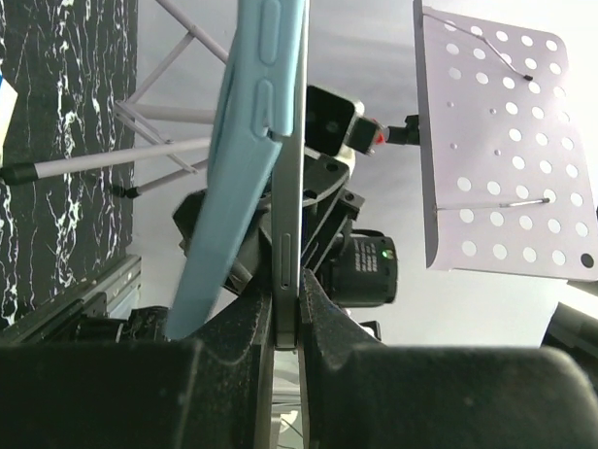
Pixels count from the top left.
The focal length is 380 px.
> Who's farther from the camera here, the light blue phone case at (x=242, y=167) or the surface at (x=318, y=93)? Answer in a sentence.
The surface at (x=318, y=93) is further.
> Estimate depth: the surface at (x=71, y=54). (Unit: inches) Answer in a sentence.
It's roughly 17.2 in from the lens.
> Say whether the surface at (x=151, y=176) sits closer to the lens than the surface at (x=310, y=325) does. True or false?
False
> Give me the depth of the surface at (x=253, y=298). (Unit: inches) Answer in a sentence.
It's 4.2 in away.
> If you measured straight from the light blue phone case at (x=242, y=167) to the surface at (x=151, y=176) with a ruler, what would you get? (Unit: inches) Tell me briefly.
Estimated: 27.2 in.
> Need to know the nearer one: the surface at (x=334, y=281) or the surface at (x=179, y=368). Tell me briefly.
The surface at (x=179, y=368), by the look of it.
